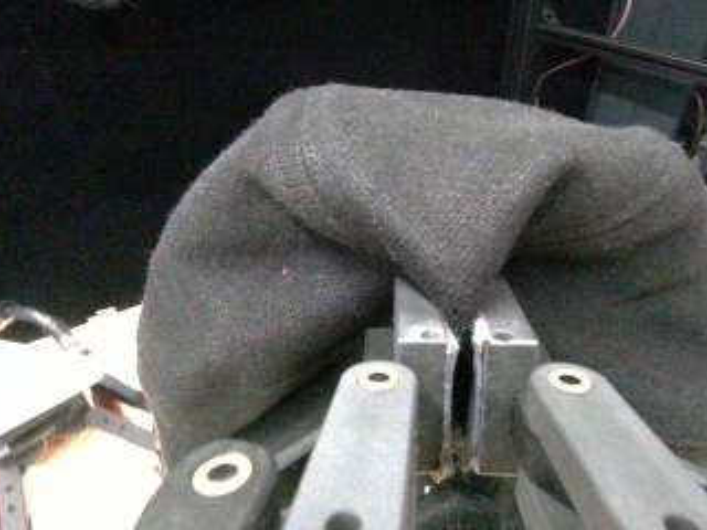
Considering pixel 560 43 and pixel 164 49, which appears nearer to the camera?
pixel 164 49

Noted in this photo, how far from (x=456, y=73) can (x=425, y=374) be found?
1431 millimetres

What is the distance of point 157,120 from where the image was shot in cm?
107.2

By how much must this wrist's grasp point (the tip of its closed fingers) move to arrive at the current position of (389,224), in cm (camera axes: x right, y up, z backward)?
(-1.3, 1.4, 2.6)

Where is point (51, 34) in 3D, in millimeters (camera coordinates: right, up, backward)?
(-538, 415, -909)

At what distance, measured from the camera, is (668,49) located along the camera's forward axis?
3.577 feet

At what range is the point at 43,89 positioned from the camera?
949 mm

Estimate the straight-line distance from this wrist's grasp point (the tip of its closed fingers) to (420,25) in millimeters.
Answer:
1275

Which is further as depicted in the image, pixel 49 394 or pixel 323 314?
pixel 49 394

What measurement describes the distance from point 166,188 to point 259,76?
34.0cm

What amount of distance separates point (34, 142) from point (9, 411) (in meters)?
0.922

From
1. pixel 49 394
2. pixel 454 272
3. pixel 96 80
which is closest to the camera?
pixel 454 272

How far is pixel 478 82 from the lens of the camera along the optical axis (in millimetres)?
1409

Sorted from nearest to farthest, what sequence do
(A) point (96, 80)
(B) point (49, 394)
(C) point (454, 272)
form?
(C) point (454, 272)
(B) point (49, 394)
(A) point (96, 80)

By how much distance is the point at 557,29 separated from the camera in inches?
49.12

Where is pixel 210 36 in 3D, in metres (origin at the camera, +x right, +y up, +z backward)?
(-0.294, 0.476, -1.025)

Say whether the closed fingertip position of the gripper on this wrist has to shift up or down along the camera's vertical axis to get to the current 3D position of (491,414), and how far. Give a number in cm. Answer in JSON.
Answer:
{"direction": "down", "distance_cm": 1.8}

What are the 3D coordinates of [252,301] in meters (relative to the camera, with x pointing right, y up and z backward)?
(-0.019, -0.007, -0.095)

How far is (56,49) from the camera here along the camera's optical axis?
3.031 ft

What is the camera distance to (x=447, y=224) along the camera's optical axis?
83 millimetres

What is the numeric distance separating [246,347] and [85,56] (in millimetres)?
1064

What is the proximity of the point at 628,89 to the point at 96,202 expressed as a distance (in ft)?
4.406

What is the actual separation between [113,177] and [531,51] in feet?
3.677

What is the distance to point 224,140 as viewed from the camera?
3.820ft

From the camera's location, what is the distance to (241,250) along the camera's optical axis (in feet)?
0.318

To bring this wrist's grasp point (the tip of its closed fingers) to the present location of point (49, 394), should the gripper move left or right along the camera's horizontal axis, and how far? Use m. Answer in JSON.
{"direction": "left", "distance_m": 0.176}

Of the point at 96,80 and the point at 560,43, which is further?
the point at 560,43
